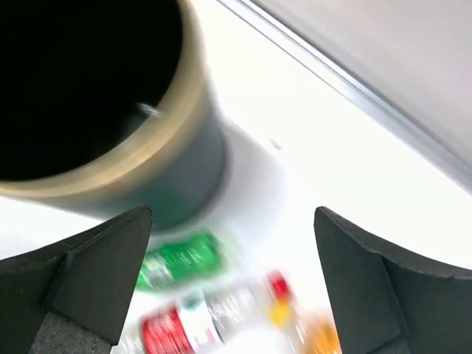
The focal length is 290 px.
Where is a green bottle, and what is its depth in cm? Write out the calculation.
Pixel: (181, 258)
Endpoints: (170, 243), (182, 283)
Apparent size = √((182 − 170)² + (283 − 243)²) = 42 px
Actual size ≈ 5.8 cm
Distance = focal length × actual size ÷ apparent size = 290 × 5.8 ÷ 42 = 40.0 cm
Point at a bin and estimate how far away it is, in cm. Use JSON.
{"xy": [193, 171], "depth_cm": 32.1}
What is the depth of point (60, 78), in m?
0.347
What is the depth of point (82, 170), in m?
0.202
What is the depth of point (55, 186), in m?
0.200
